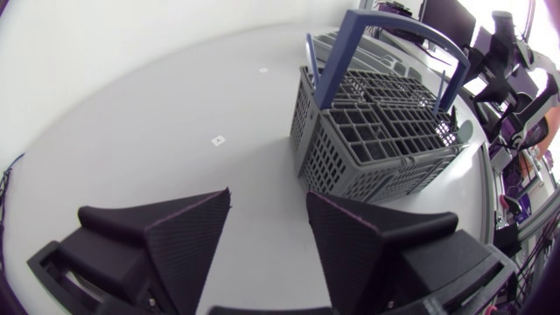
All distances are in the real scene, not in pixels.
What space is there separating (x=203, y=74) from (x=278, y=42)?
299 mm

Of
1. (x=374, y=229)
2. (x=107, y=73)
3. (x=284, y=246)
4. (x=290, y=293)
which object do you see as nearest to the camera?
(x=374, y=229)

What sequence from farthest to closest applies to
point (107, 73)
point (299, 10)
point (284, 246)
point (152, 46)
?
1. point (299, 10)
2. point (152, 46)
3. point (107, 73)
4. point (284, 246)

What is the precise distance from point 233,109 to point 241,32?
0.449 meters

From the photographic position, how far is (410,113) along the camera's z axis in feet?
0.625

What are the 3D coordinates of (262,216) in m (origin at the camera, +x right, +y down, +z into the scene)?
(-0.011, 0.086, 0.220)

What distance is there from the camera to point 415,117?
18.8 centimetres

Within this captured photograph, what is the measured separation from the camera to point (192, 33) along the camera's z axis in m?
0.510

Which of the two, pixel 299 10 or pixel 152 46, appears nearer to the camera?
pixel 152 46

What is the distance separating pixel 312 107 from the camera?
192 mm

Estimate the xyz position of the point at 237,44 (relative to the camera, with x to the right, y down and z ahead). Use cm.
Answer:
(-10.5, -30.3, 55.1)

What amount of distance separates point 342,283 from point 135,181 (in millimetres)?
276

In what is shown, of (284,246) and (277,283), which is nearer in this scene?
(277,283)

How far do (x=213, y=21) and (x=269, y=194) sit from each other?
57.5 cm

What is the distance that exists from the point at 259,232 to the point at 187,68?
40.8cm

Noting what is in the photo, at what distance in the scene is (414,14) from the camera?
1.353 m

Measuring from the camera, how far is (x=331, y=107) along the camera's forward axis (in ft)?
0.577

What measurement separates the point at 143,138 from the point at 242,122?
17.0 centimetres

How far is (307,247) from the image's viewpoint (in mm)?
199

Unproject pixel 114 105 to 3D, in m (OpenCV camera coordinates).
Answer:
(-0.345, -0.082, 0.328)

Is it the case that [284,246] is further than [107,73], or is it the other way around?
[107,73]

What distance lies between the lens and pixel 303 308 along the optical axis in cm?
15.0

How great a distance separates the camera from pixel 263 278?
0.564ft
